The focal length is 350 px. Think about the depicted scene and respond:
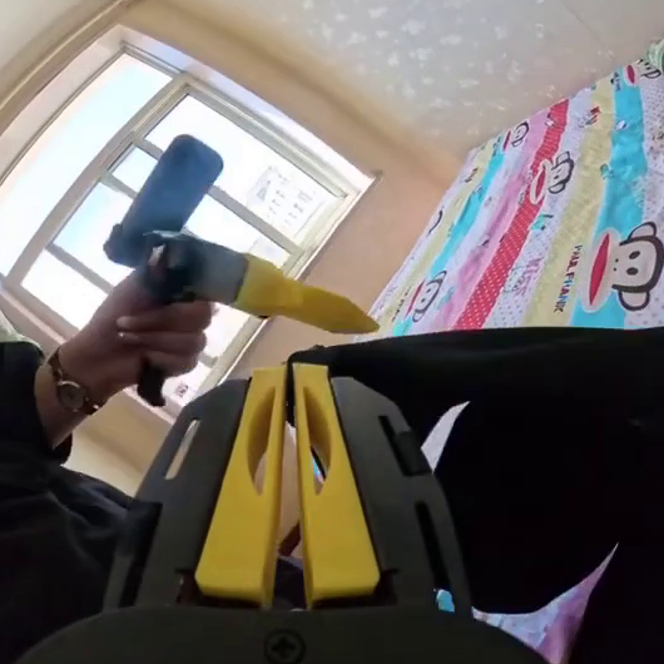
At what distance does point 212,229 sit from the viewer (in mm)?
2066

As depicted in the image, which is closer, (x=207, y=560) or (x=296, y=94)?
(x=207, y=560)

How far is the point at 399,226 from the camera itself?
2.08 meters

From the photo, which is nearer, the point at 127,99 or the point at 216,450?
the point at 216,450

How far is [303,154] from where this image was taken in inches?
84.88

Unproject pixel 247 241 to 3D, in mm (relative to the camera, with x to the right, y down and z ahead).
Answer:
(-515, -577, 2125)

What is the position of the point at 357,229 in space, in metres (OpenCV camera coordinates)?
(0.156, -0.591, 2.011)

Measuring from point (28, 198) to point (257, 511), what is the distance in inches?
107.45

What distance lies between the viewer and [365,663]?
0.121ft

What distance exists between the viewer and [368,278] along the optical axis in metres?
2.02

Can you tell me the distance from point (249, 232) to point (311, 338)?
81.1 centimetres

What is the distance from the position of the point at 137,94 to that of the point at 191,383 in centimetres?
204.0

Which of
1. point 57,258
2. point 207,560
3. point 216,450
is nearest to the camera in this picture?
point 207,560

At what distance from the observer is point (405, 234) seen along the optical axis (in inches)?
82.12

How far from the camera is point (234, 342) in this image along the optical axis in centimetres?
202.7

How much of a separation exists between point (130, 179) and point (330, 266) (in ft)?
4.59

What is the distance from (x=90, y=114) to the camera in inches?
71.16

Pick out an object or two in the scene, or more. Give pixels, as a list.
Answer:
- black pants (634, 479)
